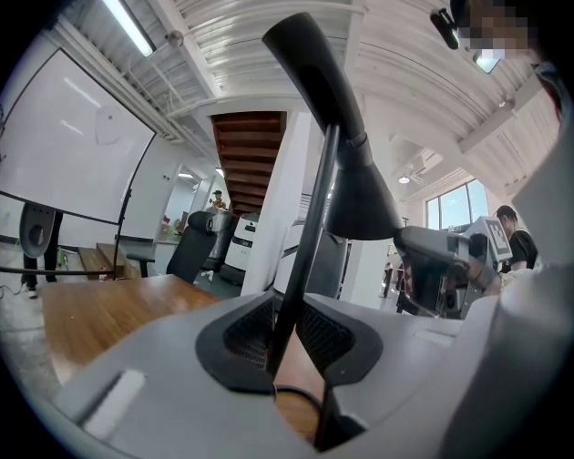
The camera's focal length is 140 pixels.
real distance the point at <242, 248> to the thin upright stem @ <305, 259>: 2.0 m.
